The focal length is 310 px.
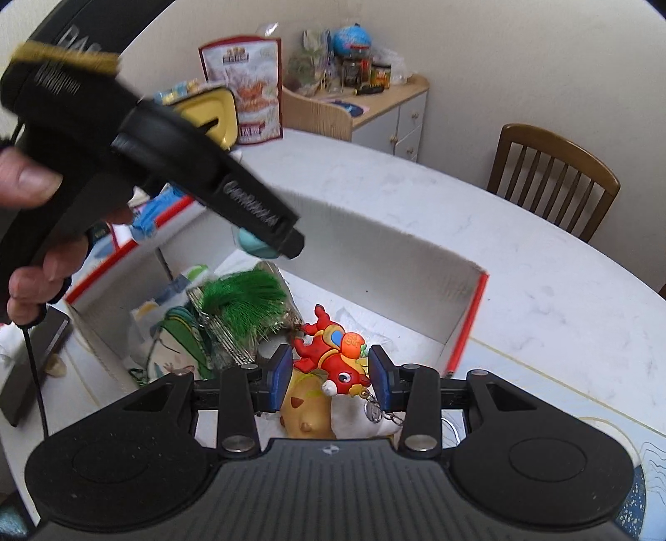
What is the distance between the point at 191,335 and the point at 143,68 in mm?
575

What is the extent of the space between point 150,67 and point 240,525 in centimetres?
71.0

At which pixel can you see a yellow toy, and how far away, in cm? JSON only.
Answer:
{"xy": [308, 410], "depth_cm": 19.8}

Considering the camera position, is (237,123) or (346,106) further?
(346,106)

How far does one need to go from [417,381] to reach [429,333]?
0.698 ft

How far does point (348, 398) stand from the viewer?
19.1cm

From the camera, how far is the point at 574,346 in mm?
278

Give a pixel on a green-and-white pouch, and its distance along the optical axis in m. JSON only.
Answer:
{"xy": [178, 340], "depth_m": 0.209}

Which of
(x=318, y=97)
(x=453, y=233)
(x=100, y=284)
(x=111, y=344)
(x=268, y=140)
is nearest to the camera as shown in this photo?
(x=100, y=284)

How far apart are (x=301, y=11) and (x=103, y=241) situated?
83.9cm

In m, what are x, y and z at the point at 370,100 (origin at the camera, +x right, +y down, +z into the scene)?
(0.106, -0.469, 0.722)

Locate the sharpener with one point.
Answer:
(254, 246)

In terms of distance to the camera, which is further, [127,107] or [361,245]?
[361,245]

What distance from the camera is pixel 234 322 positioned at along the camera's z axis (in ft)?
0.793

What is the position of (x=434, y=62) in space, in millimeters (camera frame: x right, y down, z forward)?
(357, -738, 837)

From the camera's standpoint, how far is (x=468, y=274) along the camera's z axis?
0.219m

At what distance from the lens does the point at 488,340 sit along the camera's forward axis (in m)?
0.291

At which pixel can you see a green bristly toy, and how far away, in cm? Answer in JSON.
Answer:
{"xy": [245, 304], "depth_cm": 24.9}

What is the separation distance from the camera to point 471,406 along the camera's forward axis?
7.7 cm

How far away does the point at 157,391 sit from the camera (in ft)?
0.247

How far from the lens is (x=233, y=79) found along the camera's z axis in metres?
0.477
